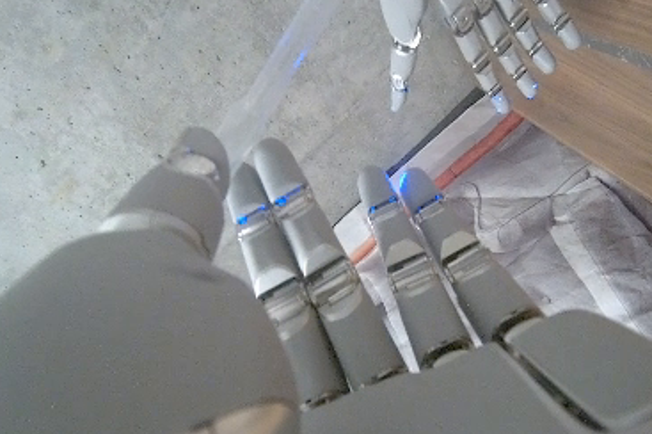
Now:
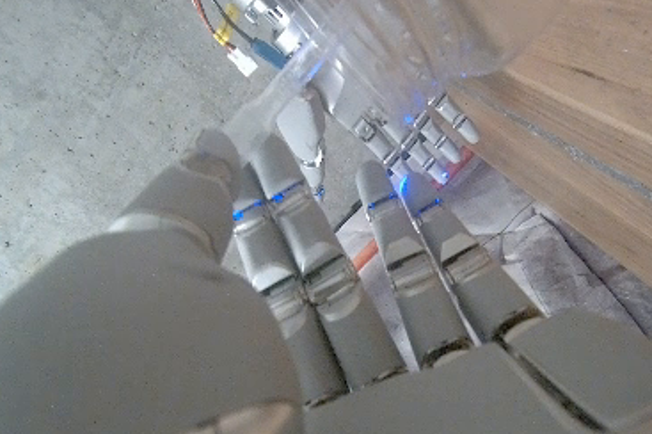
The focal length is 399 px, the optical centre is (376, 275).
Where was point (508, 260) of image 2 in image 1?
[559, 221]
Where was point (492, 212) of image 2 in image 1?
[543, 175]
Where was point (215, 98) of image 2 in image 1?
[267, 33]
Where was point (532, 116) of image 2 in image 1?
[627, 37]
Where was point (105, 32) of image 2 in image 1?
out of view
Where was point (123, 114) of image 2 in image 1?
[174, 38]
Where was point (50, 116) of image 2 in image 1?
[102, 29]
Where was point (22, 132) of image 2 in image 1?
[71, 43]
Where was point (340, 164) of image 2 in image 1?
[381, 123]
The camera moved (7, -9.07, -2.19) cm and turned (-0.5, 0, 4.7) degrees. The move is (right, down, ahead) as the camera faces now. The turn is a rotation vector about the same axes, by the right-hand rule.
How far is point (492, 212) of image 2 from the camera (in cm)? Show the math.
Match in image 1: (543, 175)
Lens distortion: small, but non-square pixels can throw off triangulation
Depth ~ 75.3 cm
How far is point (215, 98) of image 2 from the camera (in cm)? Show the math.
Match in image 1: (267, 33)
Lens distortion: small, but non-square pixels can throw off triangulation
Depth ~ 75.2 cm
